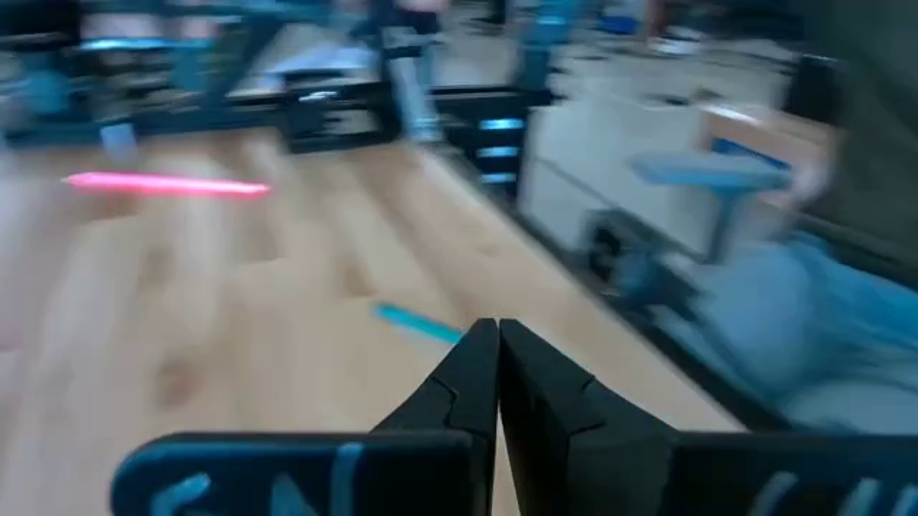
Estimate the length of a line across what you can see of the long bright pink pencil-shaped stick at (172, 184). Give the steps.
Actual size ≈ 18.5 cm
Edges: (65, 178), (268, 191)
Size in pixels = √((268 − 65)² + (191 − 178)²) = 203 px
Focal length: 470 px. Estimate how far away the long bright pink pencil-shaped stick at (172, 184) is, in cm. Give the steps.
Distance = focal length × actual size ÷ size in pixels = 470 × 18.5 ÷ 203 = 42.8 cm
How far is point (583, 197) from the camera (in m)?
2.374
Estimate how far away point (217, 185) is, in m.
0.428
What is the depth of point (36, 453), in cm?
19.9
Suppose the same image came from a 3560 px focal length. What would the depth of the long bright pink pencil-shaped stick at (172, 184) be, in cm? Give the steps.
Distance = focal length × actual size ÷ size in pixels = 3560 × 18.5 ÷ 203 = 324.4 cm
